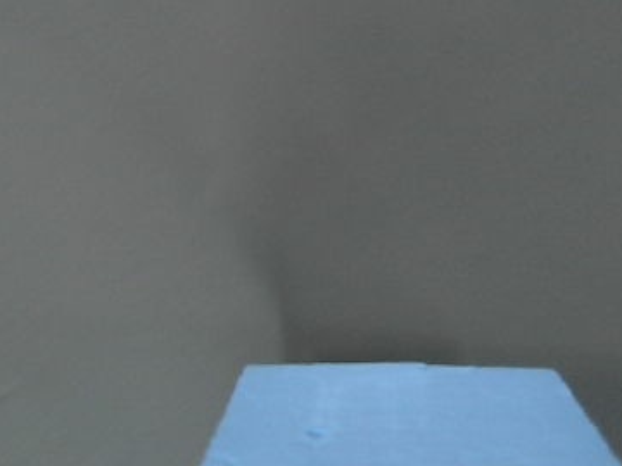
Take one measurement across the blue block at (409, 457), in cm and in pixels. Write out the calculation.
Actual span: about 5.8 cm
Opposite edges: (206, 457), (615, 457)
Span in the image = 615 - 206 = 409 px
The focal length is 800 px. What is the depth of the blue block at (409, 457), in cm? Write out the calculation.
Distance = focal length * actual span / span in the image = 800 * 5.8 / 409 = 11.3 cm
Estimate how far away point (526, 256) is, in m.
0.185
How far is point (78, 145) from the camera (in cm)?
17.8
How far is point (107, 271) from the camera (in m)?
0.180
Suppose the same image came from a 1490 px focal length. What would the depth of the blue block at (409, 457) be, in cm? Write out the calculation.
Distance = focal length * actual span / span in the image = 1490 * 5.8 / 409 = 21.1 cm
